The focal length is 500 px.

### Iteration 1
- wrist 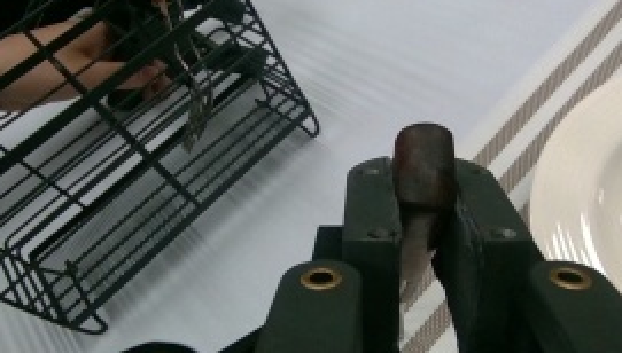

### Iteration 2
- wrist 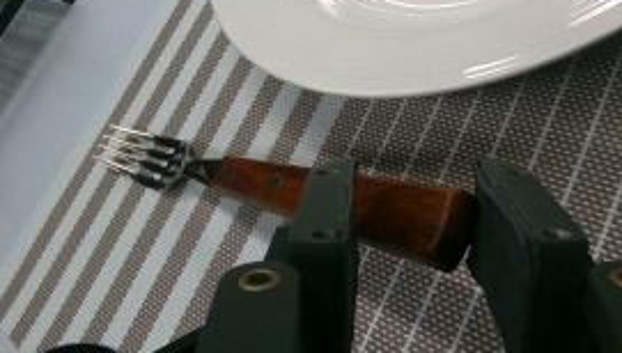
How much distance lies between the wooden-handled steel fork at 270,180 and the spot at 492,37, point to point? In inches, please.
3.3

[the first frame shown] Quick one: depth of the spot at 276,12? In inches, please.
19.5

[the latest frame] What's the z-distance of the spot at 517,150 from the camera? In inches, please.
5.8

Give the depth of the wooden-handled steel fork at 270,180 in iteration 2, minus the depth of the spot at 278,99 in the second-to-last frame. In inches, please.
-9.4

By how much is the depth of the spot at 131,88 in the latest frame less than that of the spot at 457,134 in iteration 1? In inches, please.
1.9

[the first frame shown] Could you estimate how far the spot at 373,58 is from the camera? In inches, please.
15.8

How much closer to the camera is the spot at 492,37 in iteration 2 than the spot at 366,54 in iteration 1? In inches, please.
10.8

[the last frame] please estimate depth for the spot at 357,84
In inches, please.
5.7

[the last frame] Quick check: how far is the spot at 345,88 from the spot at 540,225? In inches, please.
3.4

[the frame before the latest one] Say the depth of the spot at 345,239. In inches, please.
3.0

